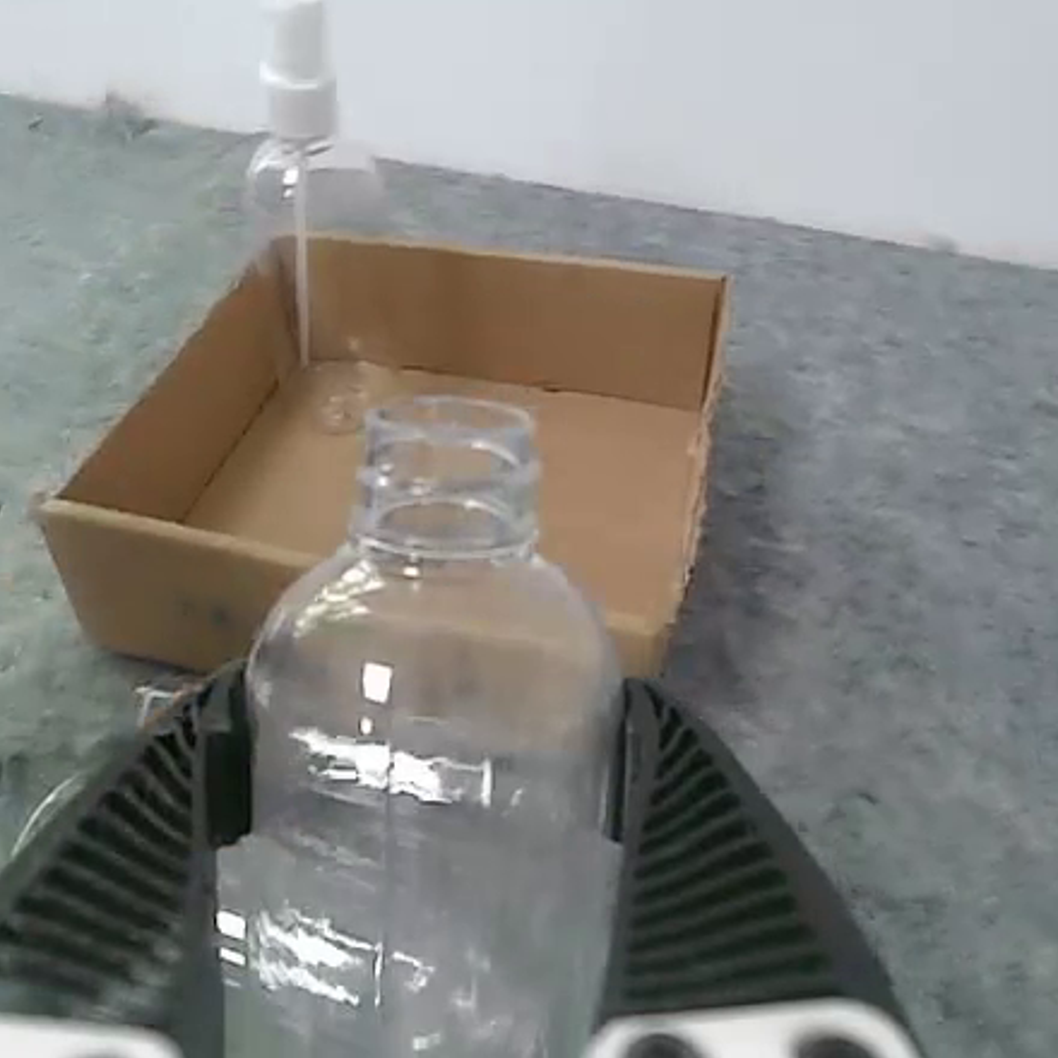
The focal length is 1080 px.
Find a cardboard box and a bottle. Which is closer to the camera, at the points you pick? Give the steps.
Cardboard box: at (215, 491), depth ≈ 35.1 cm
Bottle: at (429, 857), depth ≈ 12.0 cm
Comparison: 12.0 < 35.1
Closer to the camera: bottle
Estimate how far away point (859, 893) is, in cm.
24.5
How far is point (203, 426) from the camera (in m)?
0.34
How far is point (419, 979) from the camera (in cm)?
12.3
